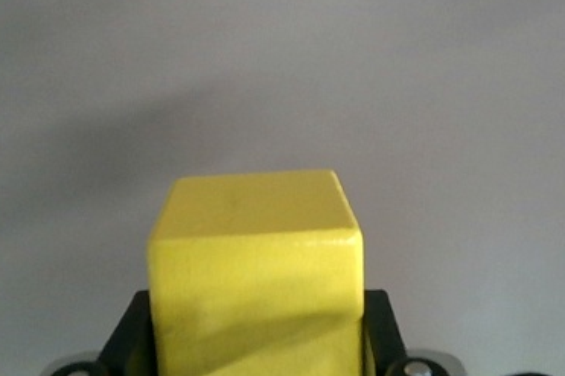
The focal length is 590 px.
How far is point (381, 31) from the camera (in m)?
0.345
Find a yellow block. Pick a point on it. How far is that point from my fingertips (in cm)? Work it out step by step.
Where the fingertips would meet: pixel (261, 317), depth ~ 16.4 cm
Yellow block: pixel (255, 253), depth ~ 13.0 cm
Ahead = object depth - fingertip depth = 13.0 - 16.4 = -3.4 cm
Right of the fingertips ~ 0.1 cm
Down from the fingertips ~ -2.6 cm
Distance = sqrt(ahead**2 + right**2 + down**2) = sqrt((-3.4)**2 + 0.1**2 + (-2.6)**2) = 4.3 cm
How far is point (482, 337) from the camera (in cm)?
47.0
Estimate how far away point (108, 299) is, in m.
0.383
